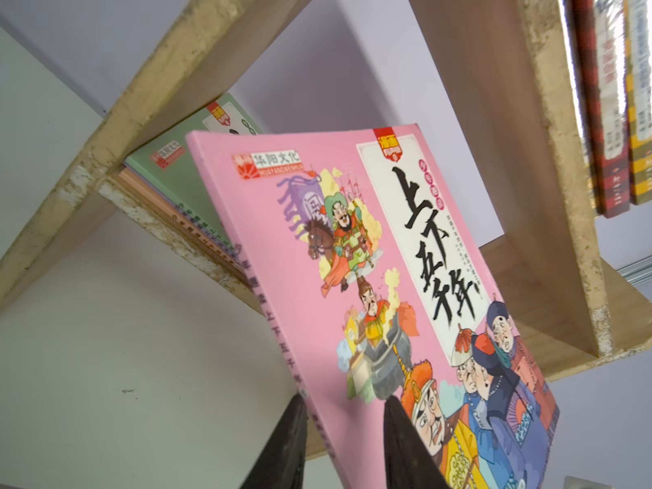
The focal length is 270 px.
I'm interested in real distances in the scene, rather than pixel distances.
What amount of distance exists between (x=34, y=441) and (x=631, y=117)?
468mm

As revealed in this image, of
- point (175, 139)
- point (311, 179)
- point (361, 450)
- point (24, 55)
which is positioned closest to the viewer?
point (361, 450)

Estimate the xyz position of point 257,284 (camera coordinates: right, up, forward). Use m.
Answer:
(-0.021, -0.012, 0.089)

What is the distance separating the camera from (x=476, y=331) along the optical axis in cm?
18.3

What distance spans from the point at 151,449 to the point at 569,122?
0.43 m

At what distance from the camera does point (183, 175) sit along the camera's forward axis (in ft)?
0.59

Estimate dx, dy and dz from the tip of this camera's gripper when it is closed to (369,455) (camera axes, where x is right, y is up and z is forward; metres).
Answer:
(0.010, -0.023, 0.007)

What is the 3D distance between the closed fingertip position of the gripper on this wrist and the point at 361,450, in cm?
2.2

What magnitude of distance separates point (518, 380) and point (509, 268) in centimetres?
21.2

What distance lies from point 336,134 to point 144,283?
343mm

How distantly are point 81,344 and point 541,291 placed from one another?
20.02 inches

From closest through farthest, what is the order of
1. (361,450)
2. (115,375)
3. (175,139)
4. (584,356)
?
(361,450) → (175,139) → (584,356) → (115,375)

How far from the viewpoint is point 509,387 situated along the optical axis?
0.18 meters

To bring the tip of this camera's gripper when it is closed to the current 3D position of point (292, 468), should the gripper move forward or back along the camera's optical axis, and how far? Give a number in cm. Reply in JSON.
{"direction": "back", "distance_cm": 2.4}

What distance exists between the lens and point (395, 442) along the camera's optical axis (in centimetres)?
7.1

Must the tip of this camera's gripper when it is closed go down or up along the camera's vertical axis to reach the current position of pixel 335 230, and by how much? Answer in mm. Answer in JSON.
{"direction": "up", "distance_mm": 58}

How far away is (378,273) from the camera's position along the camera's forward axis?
0.13 m

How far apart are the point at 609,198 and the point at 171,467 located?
45.1 cm

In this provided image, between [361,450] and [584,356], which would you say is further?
[584,356]

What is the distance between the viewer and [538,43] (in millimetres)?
115

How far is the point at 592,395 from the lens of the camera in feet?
1.72

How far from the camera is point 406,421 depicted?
77 mm

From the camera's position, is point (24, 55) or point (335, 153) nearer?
point (335, 153)

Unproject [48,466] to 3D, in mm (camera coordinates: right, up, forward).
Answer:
(-228, -171, 238)

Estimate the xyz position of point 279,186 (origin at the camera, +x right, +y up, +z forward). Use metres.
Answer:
(-0.018, 0.021, 0.110)

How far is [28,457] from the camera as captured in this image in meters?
0.23
